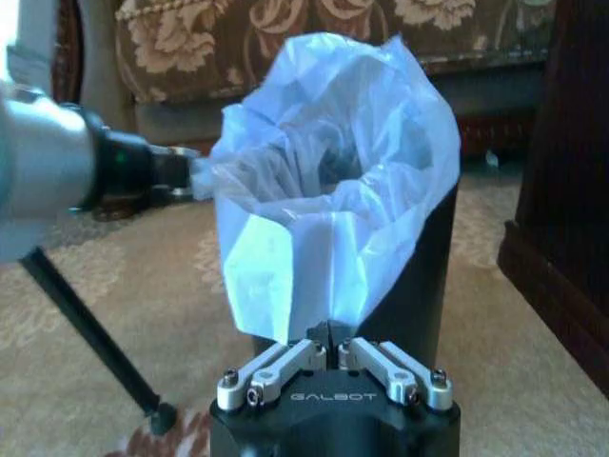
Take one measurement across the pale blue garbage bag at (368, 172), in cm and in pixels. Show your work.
Real span: about 19.9 cm
Edges: (216, 205), (457, 154)
Span in pixels = sqrt((457 - 216)^2 + (205 - 154)^2) = 246 px
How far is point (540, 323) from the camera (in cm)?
50.6
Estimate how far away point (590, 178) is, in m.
0.548
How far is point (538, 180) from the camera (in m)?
0.544
